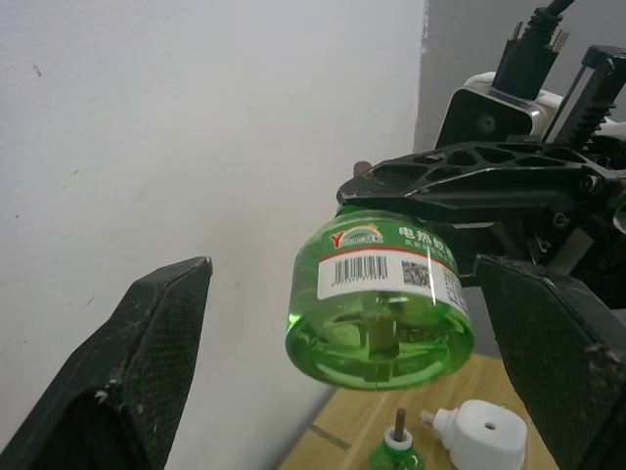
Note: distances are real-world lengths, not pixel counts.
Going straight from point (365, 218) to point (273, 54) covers 11.0 in.
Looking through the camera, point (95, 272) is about 8.6 in away.
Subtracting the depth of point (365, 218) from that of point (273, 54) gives 9.1 in.
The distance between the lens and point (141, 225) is 9.5 in.
